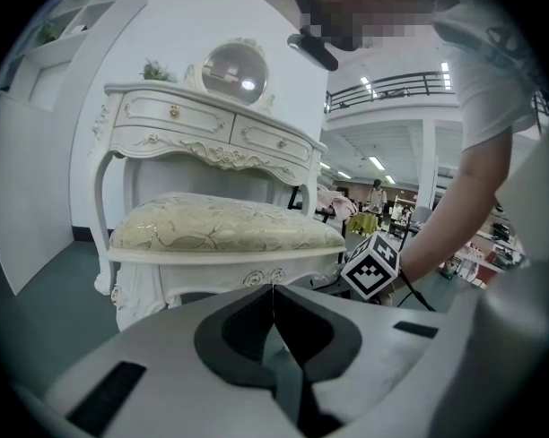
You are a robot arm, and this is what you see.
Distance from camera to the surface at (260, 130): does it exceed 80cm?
No.

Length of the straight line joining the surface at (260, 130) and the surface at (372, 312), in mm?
588mm.

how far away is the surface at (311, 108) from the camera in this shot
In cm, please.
103.2cm.

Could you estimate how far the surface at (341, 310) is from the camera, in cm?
6.4cm.

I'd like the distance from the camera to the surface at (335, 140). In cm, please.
354.6cm.

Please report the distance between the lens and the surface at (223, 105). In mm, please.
374mm.

